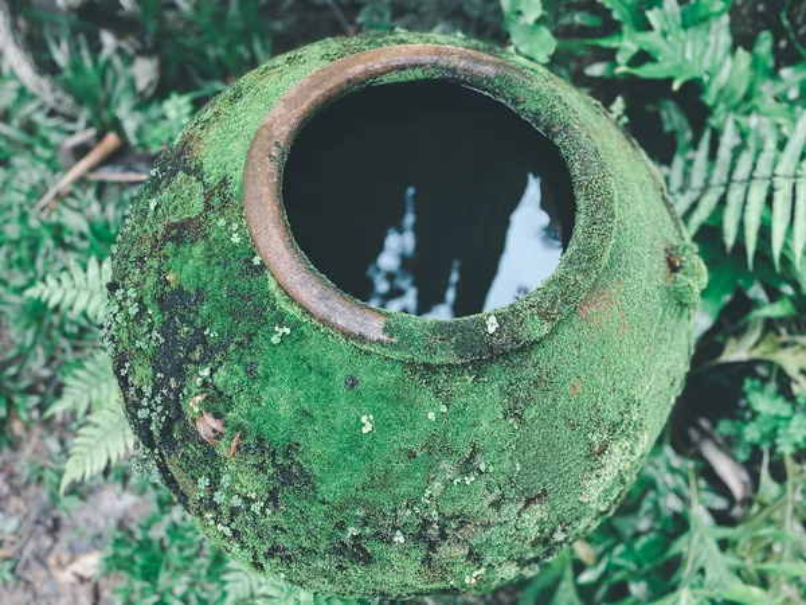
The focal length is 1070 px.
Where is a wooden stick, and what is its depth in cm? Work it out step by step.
Pixel: (79, 170)
Edge pixels: (32, 211), (118, 136)
Apparent span = √((118 - 32)² + (211 - 136)²) = 114 px
True span ≈ 13.4 cm
Depth = focal length × true span / apparent span = 1070 × 13.4 / 114 = 125.8 cm
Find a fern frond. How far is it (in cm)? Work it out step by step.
Pixel: (759, 190)
Edge pixels: (747, 265), (771, 123)
Apparent span = √((771 - 747)² + (265 - 123)²) = 144 px
True span ≈ 13.6 cm
Depth = focal length × true span / apparent span = 1070 × 13.6 / 144 = 101.1 cm
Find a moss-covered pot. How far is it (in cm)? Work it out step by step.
Pixel: (379, 385)
Edge pixels: (109, 320), (681, 377)
Apparent span = √((681 - 109)² + (377 - 320)²) = 575 px
True span ≈ 39.3 cm
Depth = focal length × true span / apparent span = 1070 × 39.3 / 575 = 73.1 cm
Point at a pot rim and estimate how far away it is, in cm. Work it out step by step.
Pixel: (405, 326)
Edge pixels: (243, 178), (614, 226)
Apparent span = √((614 - 243)² + (226 - 178)²) = 374 px
True span ≈ 25.0 cm
Depth = focal length × true span / apparent span = 1070 × 25.0 / 374 = 71.5 cm
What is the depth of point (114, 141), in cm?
127.0
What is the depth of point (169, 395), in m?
0.745
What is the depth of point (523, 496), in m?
0.737
